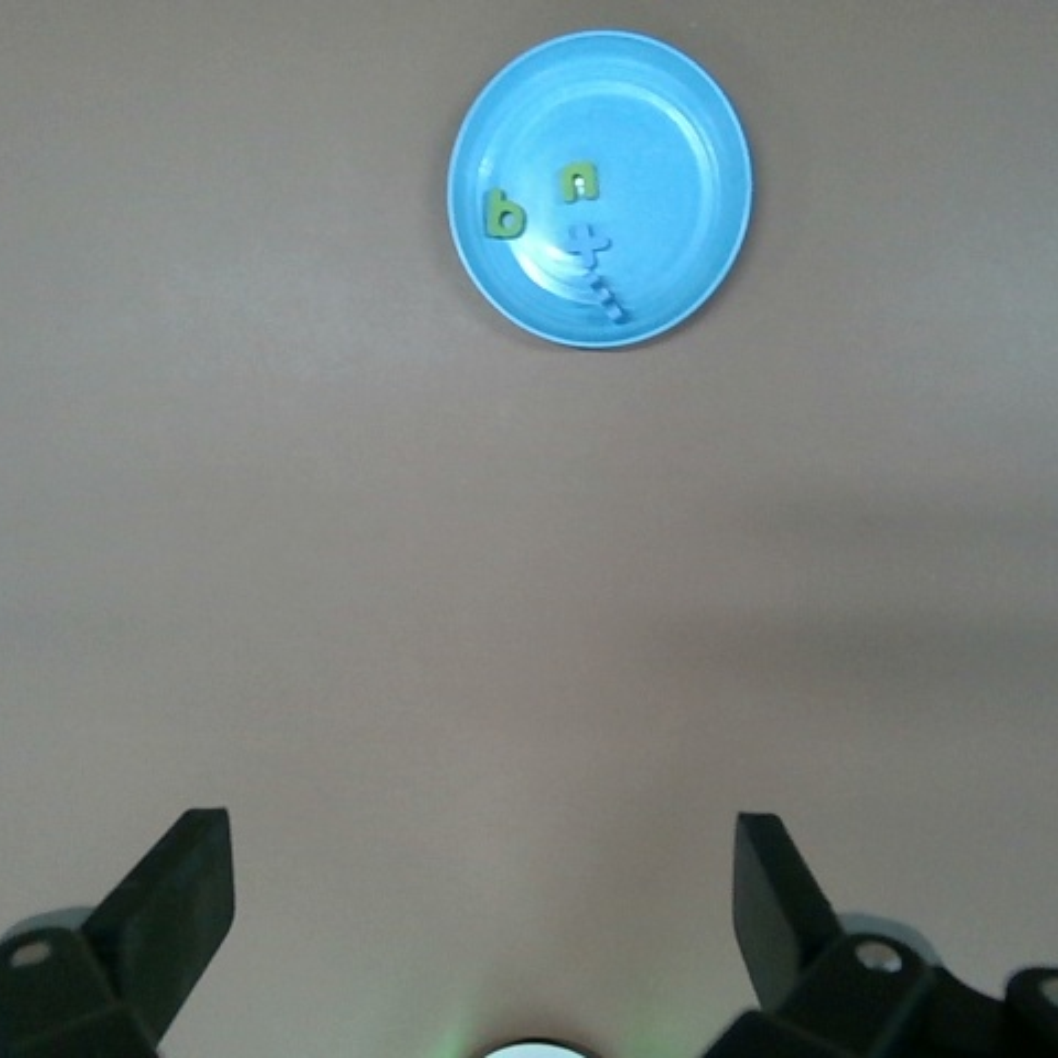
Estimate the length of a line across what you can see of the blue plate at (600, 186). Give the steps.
True size ~ 20.0 cm
Opposite edges: (448, 189), (750, 189)
Apparent size = 750 - 448 = 302 px
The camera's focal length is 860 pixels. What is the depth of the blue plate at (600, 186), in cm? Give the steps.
Distance = focal length * true size / apparent size = 860 * 20.0 / 302 = 57.0 cm
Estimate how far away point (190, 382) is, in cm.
62.7
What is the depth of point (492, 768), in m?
0.660
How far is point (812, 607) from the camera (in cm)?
61.9
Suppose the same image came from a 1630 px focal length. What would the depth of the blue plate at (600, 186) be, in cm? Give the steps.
Distance = focal length * true size / apparent size = 1630 * 20.0 / 302 = 107.9 cm
